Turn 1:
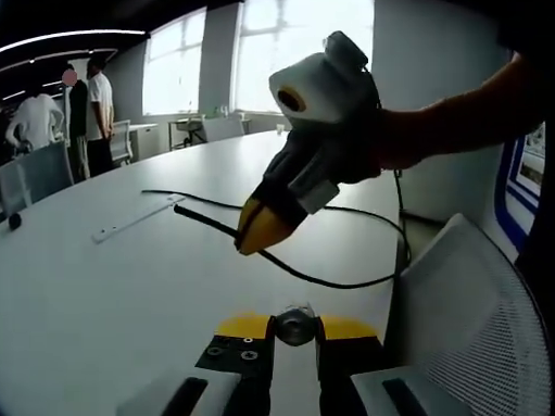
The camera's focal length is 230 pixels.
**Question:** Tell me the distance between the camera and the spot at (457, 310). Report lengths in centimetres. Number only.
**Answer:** 19.6

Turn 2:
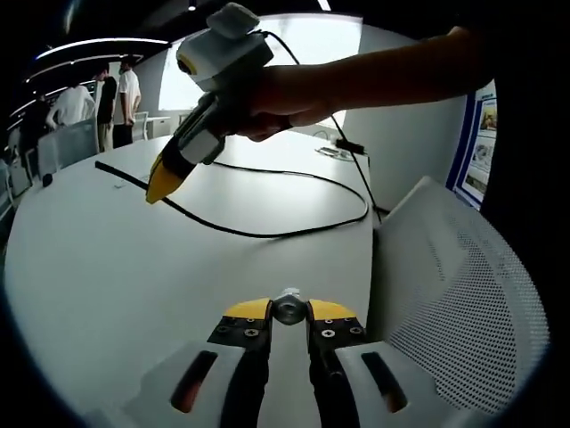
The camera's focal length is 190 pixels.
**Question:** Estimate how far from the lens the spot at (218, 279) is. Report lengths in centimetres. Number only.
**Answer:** 20.6

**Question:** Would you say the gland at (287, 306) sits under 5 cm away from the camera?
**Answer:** no

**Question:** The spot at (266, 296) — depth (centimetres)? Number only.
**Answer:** 20.1

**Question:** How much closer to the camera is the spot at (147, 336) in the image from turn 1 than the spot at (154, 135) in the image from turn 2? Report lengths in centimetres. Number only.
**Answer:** 229.0

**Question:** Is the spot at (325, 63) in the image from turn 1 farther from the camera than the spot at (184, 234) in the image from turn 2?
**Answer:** no

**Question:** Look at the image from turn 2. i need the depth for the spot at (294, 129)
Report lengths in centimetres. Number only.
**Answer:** 242.3

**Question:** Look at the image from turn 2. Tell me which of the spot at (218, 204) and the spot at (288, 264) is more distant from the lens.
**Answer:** spot at (218, 204)

